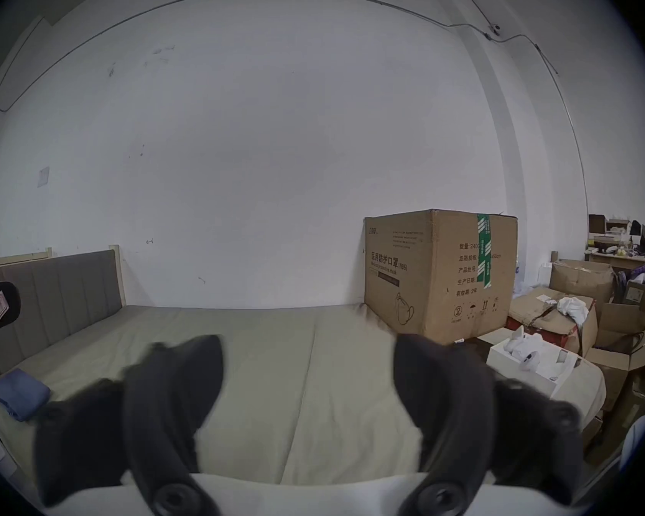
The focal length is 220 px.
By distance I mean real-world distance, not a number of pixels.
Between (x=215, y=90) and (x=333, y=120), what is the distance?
2.501 feet

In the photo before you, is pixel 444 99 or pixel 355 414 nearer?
pixel 355 414

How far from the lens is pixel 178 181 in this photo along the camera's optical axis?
38.89 inches

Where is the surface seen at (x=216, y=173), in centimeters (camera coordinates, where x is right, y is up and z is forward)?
(-57.7, 45.6, 103.0)

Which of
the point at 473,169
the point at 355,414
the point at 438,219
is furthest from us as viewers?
the point at 473,169

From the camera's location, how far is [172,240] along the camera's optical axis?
1022 millimetres

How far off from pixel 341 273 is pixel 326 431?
0.91 metres

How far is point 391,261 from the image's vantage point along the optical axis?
3.038ft

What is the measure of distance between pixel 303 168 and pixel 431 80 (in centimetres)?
131.5

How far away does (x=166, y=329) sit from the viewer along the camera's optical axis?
0.77m

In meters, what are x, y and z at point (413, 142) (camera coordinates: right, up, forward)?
(0.607, 0.739, 1.216)

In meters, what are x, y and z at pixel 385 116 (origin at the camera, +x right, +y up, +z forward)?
(0.420, 0.891, 1.162)

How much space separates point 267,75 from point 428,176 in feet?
4.03

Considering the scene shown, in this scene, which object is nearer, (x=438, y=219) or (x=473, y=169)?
(x=438, y=219)

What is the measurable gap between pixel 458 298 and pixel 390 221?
1.418ft

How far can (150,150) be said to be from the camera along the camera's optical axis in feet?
3.01

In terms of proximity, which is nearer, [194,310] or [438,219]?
[438,219]

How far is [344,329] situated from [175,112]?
5.055 ft

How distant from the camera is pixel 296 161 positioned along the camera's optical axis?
1106 millimetres

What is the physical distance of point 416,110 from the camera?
1.19m

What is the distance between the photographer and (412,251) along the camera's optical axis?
2.485 ft

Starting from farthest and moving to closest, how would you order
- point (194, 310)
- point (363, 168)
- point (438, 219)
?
point (363, 168) → point (194, 310) → point (438, 219)

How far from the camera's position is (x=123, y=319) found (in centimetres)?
77.6
